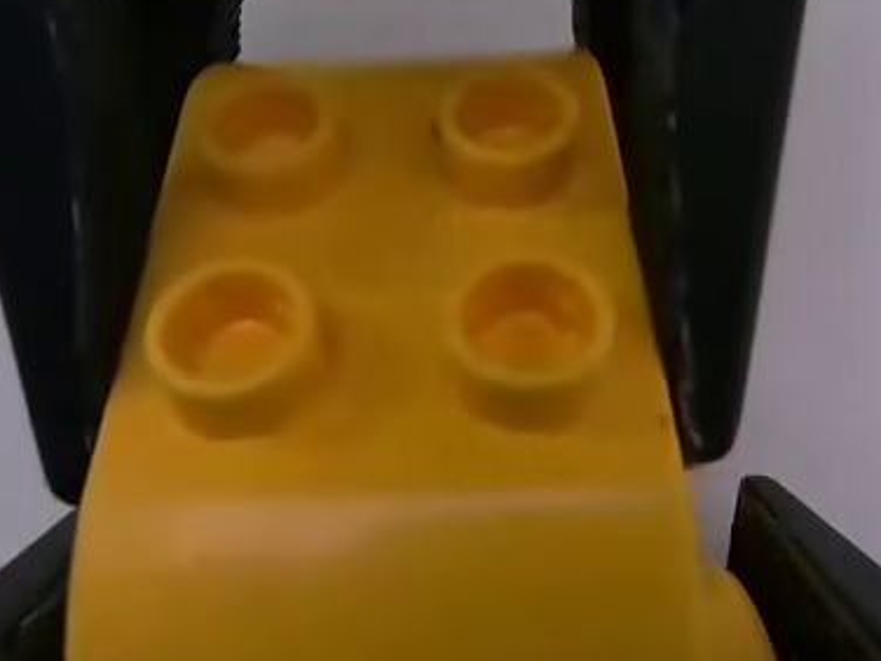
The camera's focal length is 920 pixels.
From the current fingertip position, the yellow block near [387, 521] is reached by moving 0.3 centimetres left, 3.5 centimetres up and 3.3 centimetres back.
